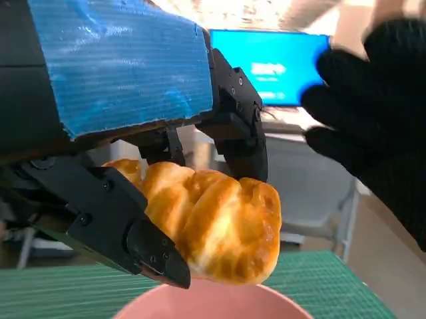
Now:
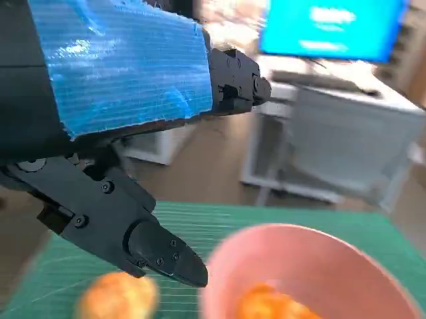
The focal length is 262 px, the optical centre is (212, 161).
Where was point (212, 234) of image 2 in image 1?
hidden
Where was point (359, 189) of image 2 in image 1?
[318, 227]
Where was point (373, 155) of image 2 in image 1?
[324, 192]
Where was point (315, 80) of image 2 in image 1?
[261, 126]
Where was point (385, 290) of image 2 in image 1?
out of view
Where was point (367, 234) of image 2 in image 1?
[317, 275]
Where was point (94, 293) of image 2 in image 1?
out of view
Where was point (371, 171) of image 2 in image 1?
[326, 208]
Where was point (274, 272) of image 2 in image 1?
out of view
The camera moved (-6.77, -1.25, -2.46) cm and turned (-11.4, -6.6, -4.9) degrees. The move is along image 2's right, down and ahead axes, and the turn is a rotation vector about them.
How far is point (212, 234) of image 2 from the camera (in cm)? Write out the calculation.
Same point in image 1: hidden, so can't triangulate
Depth ~ 43.2 cm
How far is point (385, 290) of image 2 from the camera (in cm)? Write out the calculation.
Same point in image 1: out of view, so can't triangulate
Depth ~ 26.8 cm
